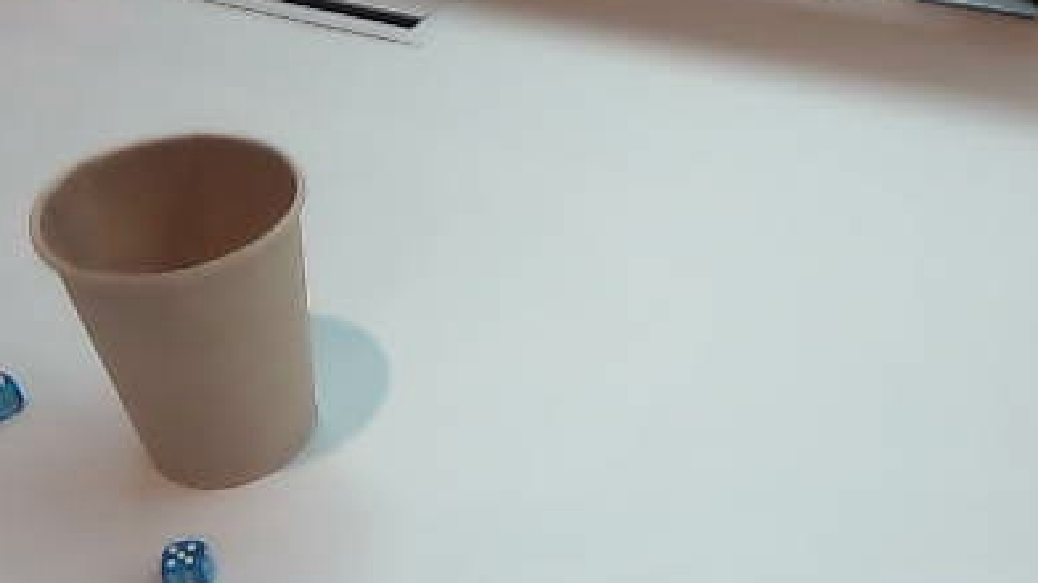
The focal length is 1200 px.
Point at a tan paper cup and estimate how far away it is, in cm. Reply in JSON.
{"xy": [168, 234], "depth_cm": 38.4}
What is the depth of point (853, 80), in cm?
59.6
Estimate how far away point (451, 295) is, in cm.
45.9
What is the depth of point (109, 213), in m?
0.37
